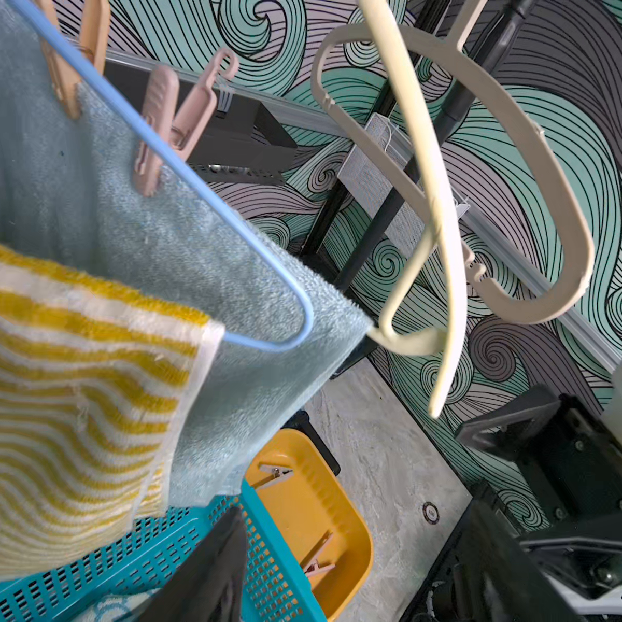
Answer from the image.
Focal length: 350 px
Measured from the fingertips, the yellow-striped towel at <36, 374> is 12.4 cm away.
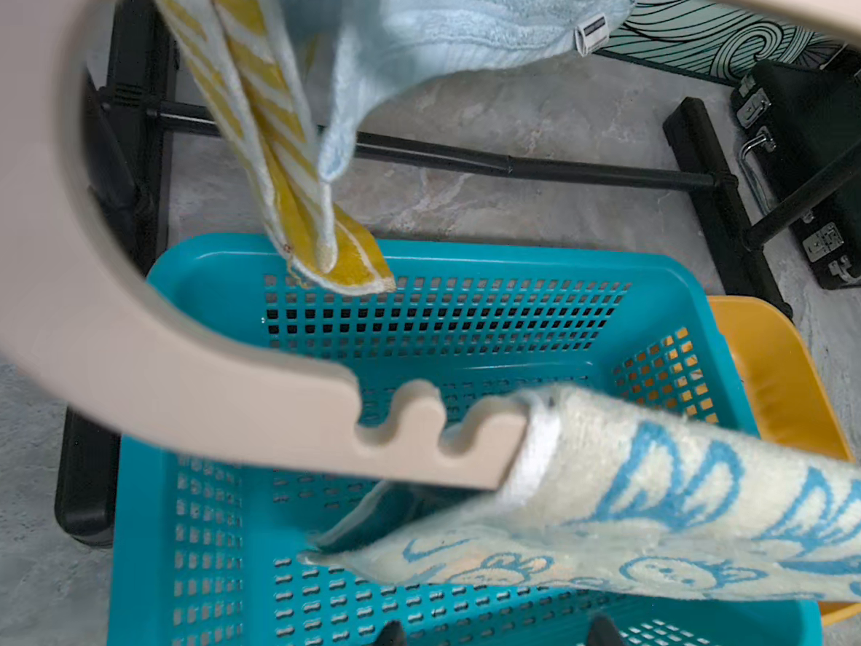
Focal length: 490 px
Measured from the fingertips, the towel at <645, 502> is 4.0 cm away.
